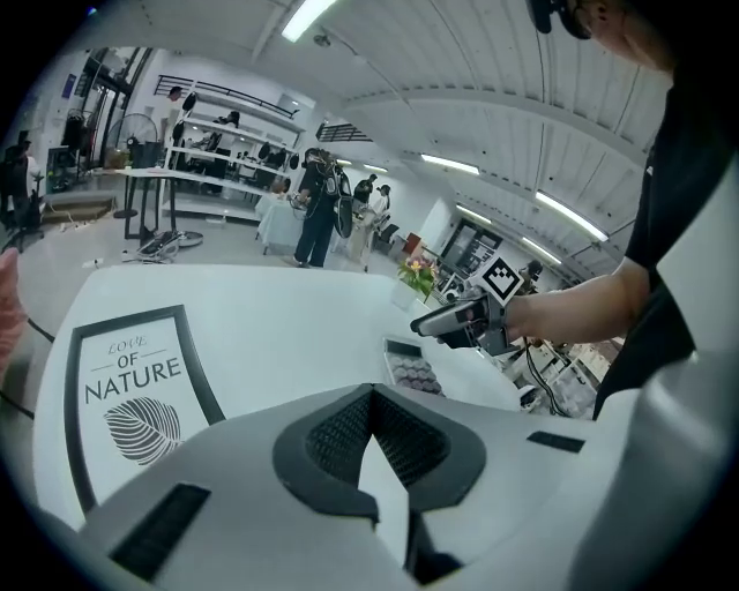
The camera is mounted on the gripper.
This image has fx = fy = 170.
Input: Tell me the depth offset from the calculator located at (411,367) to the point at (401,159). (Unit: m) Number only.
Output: 3.59
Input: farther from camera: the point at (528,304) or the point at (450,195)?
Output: point at (450,195)
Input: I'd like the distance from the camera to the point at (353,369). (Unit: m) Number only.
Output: 0.24
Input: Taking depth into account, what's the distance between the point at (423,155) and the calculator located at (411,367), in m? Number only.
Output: 3.99
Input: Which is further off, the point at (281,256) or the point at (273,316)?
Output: point at (281,256)
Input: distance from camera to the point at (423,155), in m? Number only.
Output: 2.78
